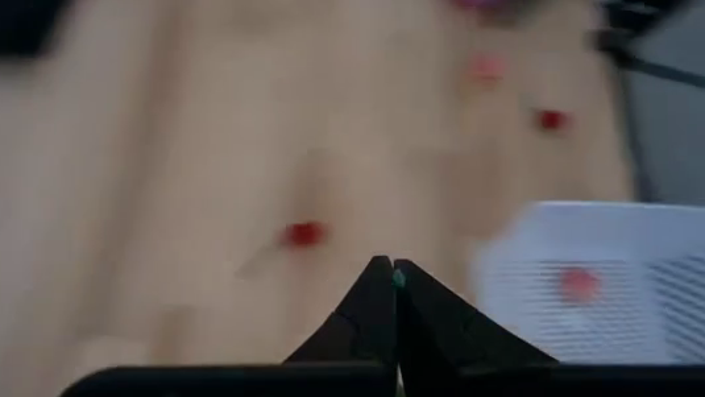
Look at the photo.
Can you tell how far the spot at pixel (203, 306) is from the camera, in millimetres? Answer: roughly 299 mm
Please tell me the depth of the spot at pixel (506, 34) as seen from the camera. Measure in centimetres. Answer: roughly 47.0 cm
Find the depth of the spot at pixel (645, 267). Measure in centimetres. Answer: roughly 39.1 cm
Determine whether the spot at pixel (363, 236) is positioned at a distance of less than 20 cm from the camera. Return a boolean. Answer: false
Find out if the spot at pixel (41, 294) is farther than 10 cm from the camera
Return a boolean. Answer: true
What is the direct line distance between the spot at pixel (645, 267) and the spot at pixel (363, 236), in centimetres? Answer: roughly 26.8 cm
